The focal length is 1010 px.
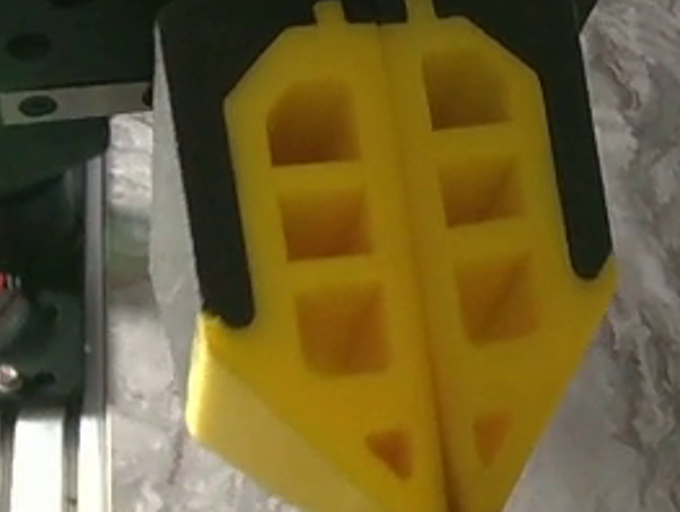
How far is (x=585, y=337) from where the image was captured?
0.121m

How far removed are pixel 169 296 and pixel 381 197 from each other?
0.108ft

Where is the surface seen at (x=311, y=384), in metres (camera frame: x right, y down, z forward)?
(-0.003, 0.014, 0.111)

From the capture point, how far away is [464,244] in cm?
11.7

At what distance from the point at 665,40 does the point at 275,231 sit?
0.676 metres

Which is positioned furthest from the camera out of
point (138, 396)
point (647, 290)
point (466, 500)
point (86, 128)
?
point (647, 290)

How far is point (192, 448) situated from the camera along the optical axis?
0.480 m

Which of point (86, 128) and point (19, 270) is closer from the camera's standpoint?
point (86, 128)

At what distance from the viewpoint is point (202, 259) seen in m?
0.109

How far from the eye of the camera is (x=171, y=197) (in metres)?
0.118

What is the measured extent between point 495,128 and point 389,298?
25mm

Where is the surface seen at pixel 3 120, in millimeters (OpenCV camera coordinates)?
(-53, -21, 157)

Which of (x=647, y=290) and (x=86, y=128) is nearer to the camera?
(x=86, y=128)

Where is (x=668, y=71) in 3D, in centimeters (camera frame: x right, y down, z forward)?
(22.8, -12.8, 70.5)

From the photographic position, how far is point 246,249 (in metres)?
0.111

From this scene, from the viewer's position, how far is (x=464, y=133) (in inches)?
4.73

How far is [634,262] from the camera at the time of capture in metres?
0.591

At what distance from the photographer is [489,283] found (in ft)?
0.396

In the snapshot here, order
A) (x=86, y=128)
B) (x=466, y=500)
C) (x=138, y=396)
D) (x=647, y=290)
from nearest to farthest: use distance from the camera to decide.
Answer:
(x=466, y=500) < (x=86, y=128) < (x=138, y=396) < (x=647, y=290)

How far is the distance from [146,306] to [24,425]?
0.289ft

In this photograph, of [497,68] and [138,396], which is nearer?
[497,68]

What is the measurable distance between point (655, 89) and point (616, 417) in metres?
0.269

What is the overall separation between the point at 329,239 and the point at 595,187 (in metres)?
0.033
